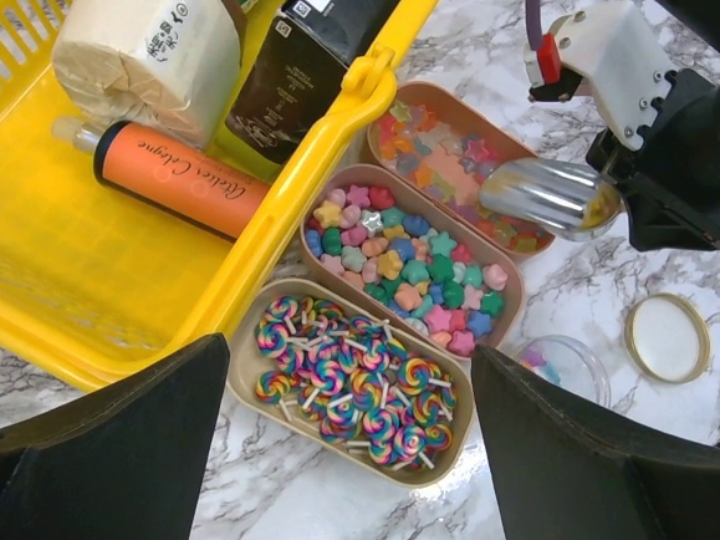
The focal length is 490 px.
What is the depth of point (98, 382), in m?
0.147
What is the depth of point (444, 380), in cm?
38.2
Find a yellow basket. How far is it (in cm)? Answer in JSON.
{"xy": [83, 280], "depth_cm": 37.1}
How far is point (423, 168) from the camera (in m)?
0.444
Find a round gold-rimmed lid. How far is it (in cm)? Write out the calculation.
Location: (667, 336)
Opposite edges: (647, 297), (689, 381)
Apparent size = sqrt((689 - 647)**2 + (381 - 297)**2) = 94 px
Real size ~ 8.6 cm
Depth = focal length * real size / apparent size = 490 * 8.6 / 94 = 44.8 cm
